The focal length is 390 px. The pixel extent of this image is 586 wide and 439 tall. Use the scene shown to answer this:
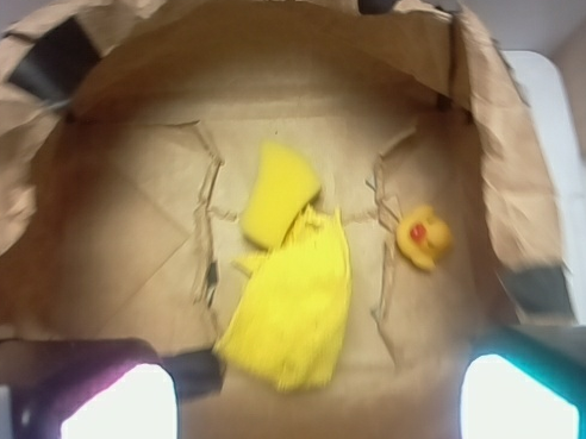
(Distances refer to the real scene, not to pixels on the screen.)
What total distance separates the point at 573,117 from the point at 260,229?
8.64 inches

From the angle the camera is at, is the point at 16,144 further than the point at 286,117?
No

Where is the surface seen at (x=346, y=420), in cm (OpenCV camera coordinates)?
(2.9, 11.2, 21.4)

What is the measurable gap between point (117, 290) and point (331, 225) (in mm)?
135

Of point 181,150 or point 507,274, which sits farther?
point 181,150

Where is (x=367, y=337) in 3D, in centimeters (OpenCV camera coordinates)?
(4.3, 6.8, 22.5)

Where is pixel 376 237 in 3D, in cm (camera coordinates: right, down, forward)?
(5.1, 1.1, 24.1)

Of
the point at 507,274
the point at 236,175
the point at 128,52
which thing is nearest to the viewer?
the point at 507,274

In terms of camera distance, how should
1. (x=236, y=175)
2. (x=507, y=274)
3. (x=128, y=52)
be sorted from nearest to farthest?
1. (x=507, y=274)
2. (x=128, y=52)
3. (x=236, y=175)

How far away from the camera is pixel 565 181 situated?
0.244 m

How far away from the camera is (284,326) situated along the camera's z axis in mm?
187

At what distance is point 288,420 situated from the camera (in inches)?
8.45

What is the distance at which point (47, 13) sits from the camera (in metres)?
0.161

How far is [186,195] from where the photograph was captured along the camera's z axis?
0.806 feet

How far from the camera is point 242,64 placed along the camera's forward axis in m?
0.251

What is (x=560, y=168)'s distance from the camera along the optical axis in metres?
0.245

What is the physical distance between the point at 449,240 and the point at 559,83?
150mm

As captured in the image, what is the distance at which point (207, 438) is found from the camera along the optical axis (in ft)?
0.700

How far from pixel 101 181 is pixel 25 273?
69 mm

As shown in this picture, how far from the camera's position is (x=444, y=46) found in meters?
0.165

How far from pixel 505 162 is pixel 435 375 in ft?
0.440

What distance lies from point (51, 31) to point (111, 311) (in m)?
0.150
